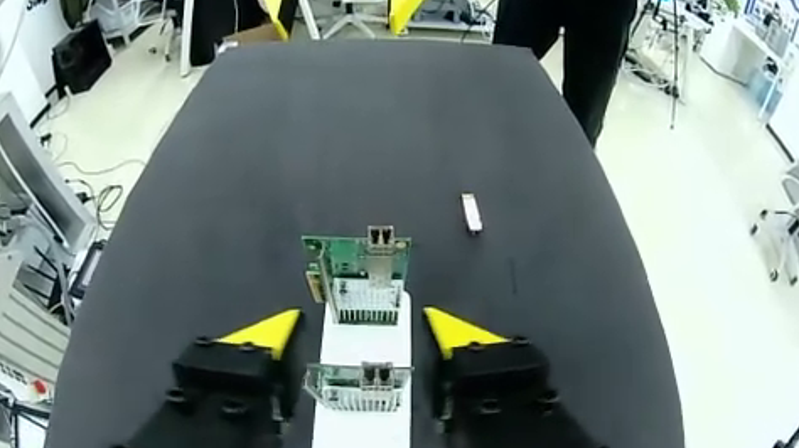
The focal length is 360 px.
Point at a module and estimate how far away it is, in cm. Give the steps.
Position in the image: (354, 273)
Opposite edges: (305, 275), (405, 275)
Apparent span = 405 - 305 = 100 px
Physical span ≈ 6.8 cm
Depth = focal length * physical span / apparent span = 360 * 6.8 / 100 = 24.5 cm
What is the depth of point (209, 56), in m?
2.23
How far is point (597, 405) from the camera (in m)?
0.24
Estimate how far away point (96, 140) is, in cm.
176.7
